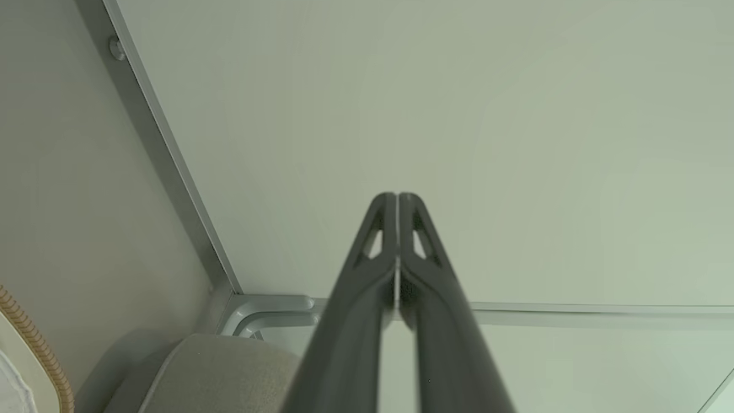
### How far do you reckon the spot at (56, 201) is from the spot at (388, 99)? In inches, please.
19.3 inches

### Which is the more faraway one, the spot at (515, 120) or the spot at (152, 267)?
the spot at (152, 267)

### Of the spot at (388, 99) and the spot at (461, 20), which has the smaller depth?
the spot at (461, 20)

